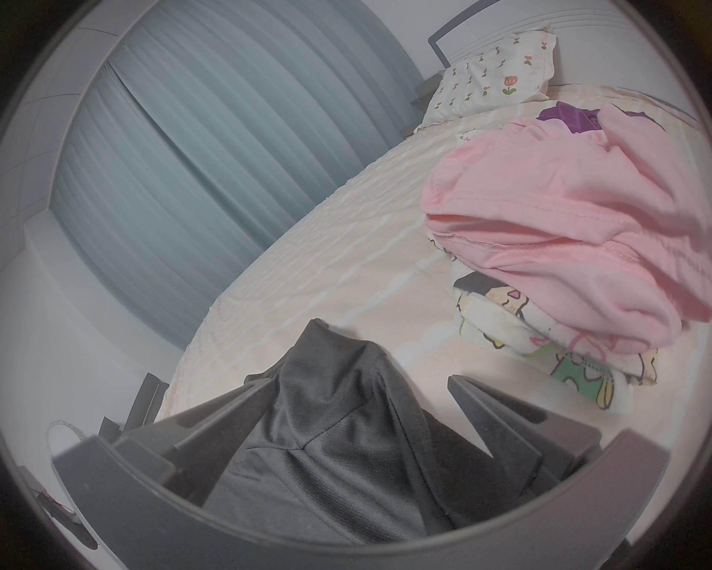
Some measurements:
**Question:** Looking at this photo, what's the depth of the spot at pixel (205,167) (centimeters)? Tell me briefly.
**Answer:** From where the picture was taken, the spot at pixel (205,167) is about 93.4cm away.

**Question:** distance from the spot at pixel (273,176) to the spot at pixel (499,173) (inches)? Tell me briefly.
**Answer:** The spot at pixel (273,176) and the spot at pixel (499,173) are 52.2in apart.

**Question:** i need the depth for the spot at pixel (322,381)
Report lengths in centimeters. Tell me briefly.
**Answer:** In this image, the depth of the spot at pixel (322,381) is roughly 12.6cm.

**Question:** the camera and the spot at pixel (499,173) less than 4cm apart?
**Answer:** no

